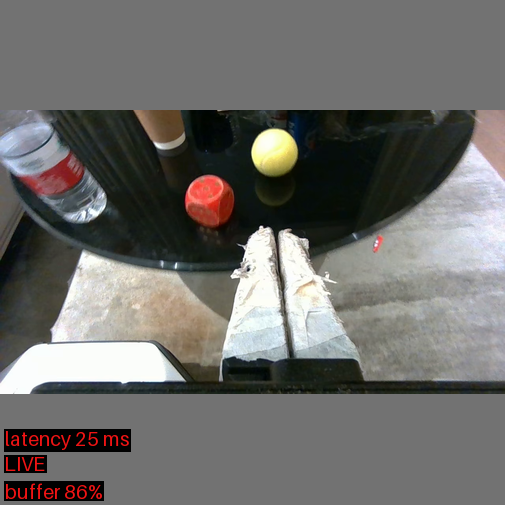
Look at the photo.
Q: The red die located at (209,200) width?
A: Roughly 6.3 cm.
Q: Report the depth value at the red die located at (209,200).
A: Roughly 30.9 cm.
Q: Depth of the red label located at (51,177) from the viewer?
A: Roughly 30.0 cm.
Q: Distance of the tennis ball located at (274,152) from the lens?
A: Roughly 34.1 cm.
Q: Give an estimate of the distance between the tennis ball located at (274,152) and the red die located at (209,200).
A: Roughly 11.4 cm.
